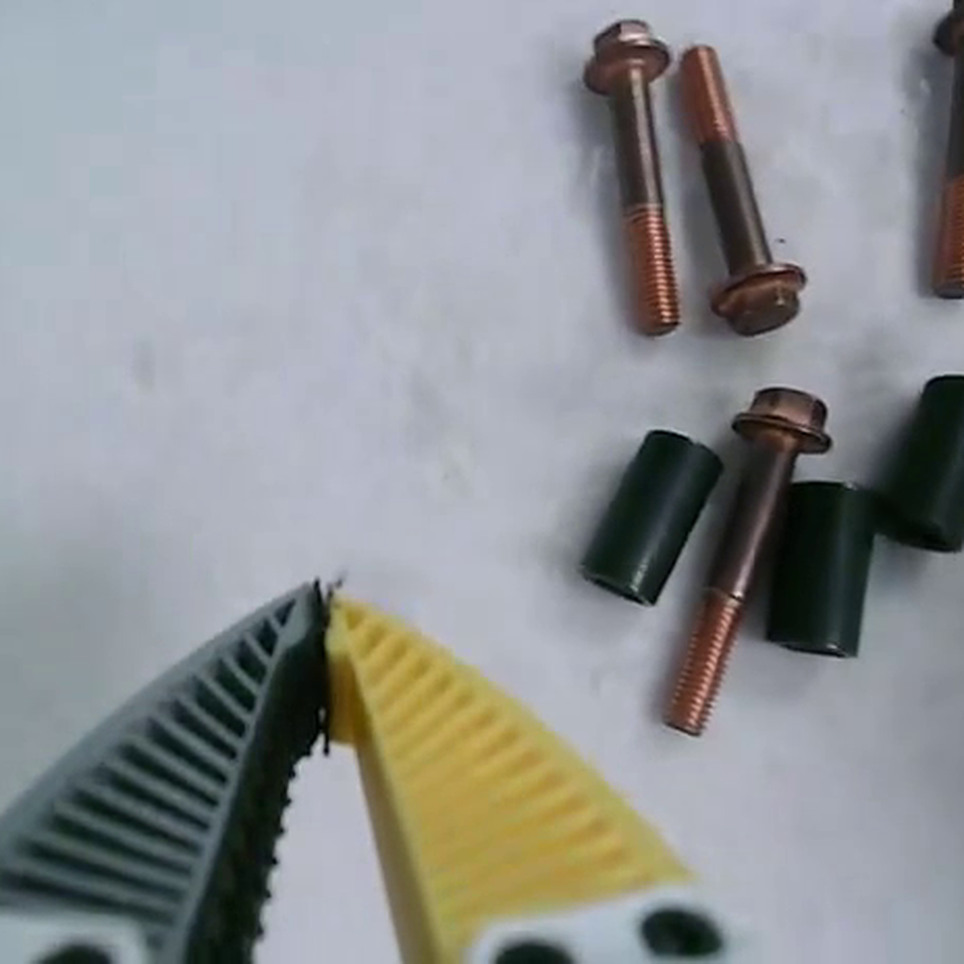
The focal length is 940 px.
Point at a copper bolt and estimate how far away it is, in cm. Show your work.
Position in the image: (630, 59)
Edges: (624, 21), (637, 318)
Size in pixels = sqrt((637 - 624)^2 + (318 - 21)^2) = 297 px
True size: about 7.1 cm
Distance = focal length * true size / size in pixels = 940 * 7.1 / 297 = 22.5 cm
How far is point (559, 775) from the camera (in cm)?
9.5
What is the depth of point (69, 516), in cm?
22.1
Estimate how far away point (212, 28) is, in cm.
25.4
